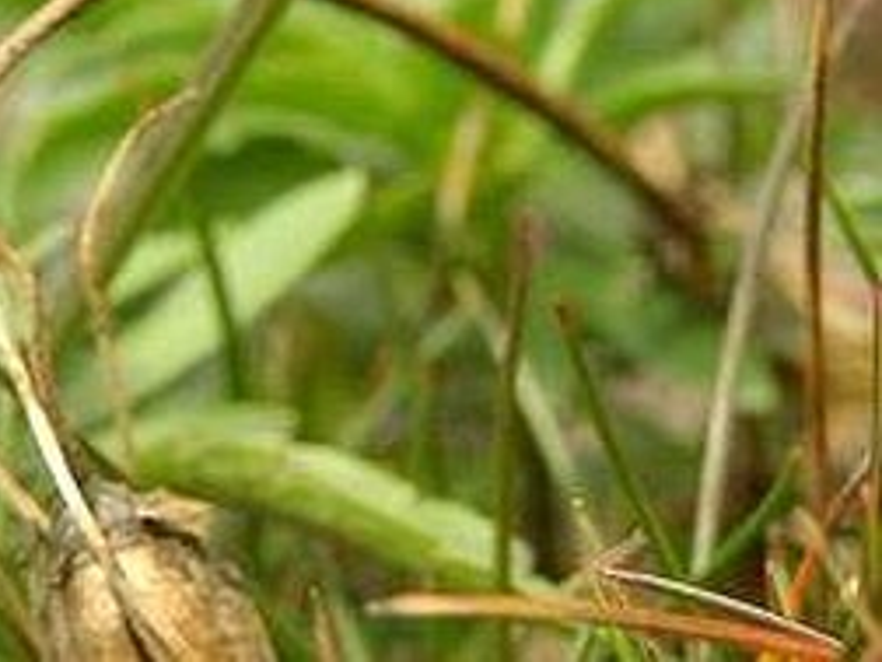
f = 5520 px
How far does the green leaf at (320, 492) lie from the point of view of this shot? 18.5 cm.
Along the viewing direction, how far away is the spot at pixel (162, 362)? 19.5 cm.
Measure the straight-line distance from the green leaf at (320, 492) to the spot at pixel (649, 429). 2.4 cm.
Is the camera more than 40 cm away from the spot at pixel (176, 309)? No.
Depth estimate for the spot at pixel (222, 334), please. 19.4 cm.
